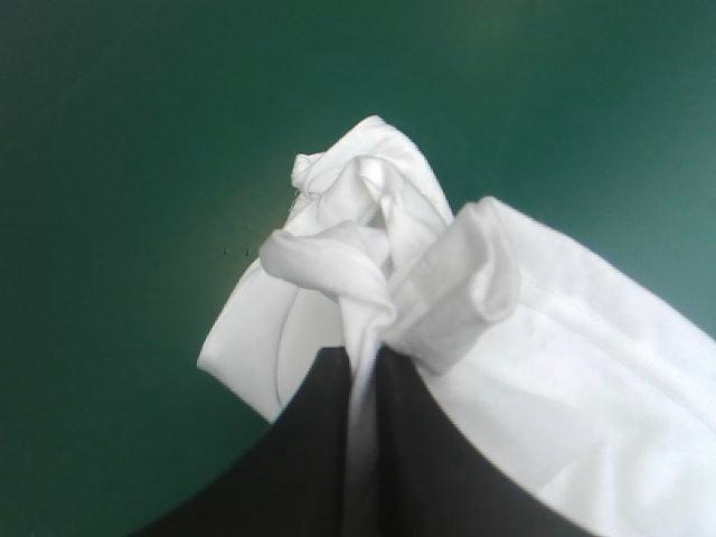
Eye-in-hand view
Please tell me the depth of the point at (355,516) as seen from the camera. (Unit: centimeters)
around 11.0cm
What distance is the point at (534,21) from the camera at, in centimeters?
around 26.2cm
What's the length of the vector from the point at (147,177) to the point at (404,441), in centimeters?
around 27.8cm
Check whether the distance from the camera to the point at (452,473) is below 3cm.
no
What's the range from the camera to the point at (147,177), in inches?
around 12.6in
